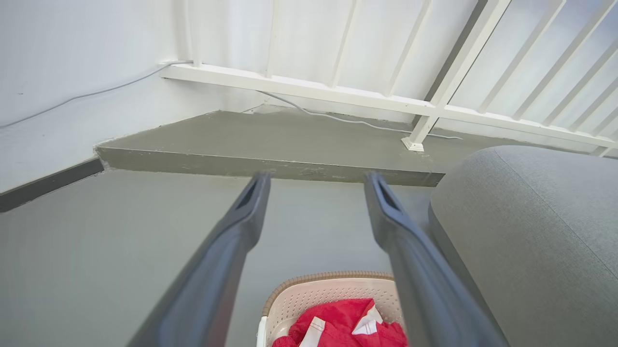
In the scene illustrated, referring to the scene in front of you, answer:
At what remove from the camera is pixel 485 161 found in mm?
508

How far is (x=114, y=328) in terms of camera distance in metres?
0.38

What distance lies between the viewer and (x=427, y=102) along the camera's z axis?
0.78m

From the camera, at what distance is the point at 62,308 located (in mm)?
376

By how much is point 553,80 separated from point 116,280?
1343 millimetres

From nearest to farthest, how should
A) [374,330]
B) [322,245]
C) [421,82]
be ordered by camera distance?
[374,330]
[322,245]
[421,82]

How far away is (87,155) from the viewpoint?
55.3 centimetres

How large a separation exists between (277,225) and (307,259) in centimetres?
11.1

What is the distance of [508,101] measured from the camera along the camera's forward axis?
84.0cm

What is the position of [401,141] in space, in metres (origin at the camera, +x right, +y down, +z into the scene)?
(0.361, -0.095, 0.900)

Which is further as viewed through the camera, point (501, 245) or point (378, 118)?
point (378, 118)

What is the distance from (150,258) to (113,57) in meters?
0.43

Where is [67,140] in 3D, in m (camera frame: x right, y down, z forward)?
(-0.531, -0.056, 0.498)

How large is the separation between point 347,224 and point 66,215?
0.66 m

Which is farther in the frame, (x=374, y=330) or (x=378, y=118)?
(x=378, y=118)

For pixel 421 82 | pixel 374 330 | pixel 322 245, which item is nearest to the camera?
pixel 374 330

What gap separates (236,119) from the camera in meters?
0.78

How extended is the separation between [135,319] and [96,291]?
92 millimetres

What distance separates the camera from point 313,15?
0.74m

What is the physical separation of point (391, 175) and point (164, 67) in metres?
0.71

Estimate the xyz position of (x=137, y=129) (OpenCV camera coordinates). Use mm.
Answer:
(-451, -98, 618)

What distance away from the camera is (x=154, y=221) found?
53.1 centimetres

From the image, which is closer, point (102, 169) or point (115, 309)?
point (115, 309)
